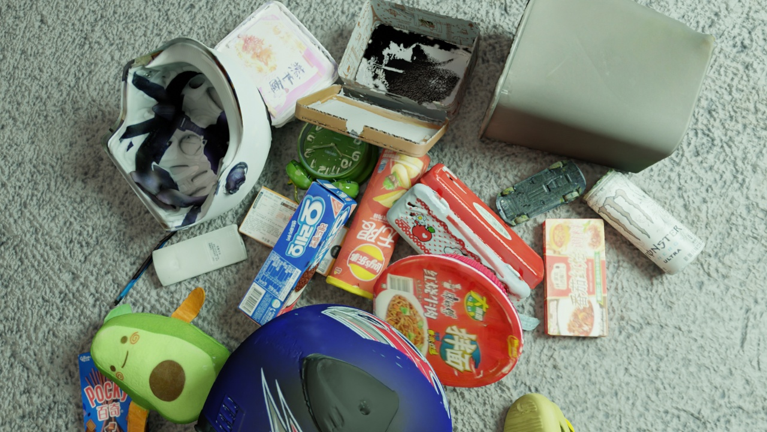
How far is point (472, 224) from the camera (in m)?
0.667
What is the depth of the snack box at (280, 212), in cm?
79.4
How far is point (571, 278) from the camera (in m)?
0.709
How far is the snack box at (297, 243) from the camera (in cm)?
73.9
